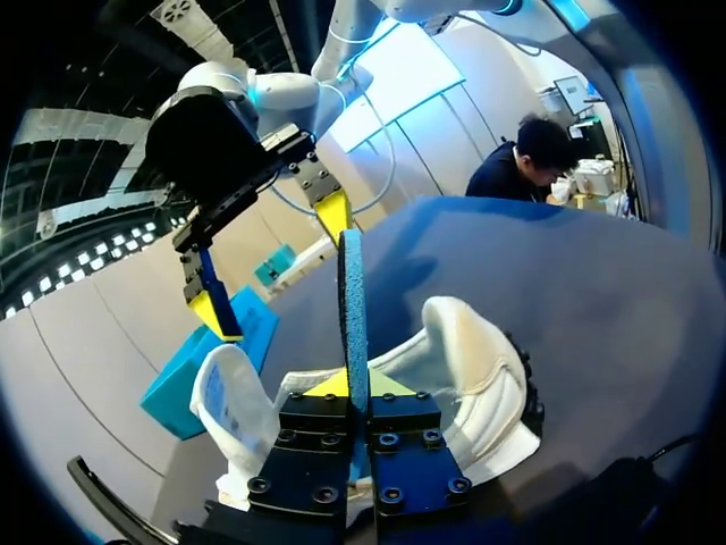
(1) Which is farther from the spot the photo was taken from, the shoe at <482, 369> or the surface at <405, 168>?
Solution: The surface at <405, 168>.
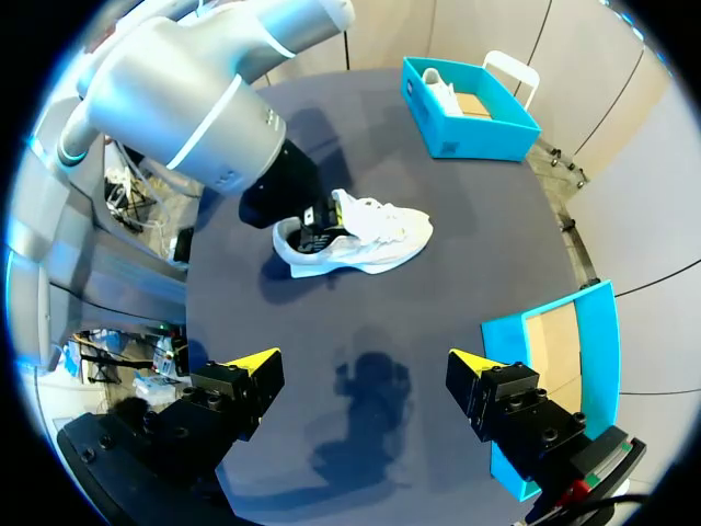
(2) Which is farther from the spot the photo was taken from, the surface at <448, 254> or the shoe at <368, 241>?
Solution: The surface at <448, 254>.
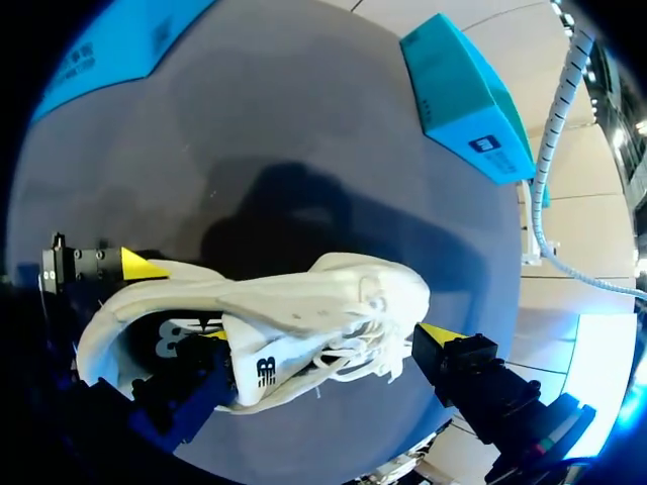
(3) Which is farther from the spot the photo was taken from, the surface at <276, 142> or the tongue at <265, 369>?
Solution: The surface at <276, 142>.
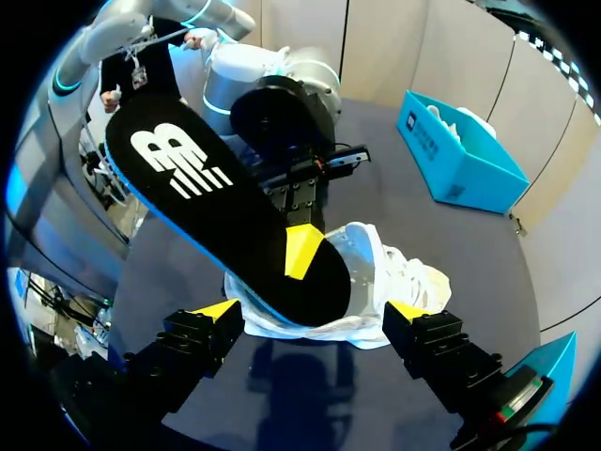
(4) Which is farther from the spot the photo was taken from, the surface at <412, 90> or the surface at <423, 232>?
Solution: The surface at <412, 90>.
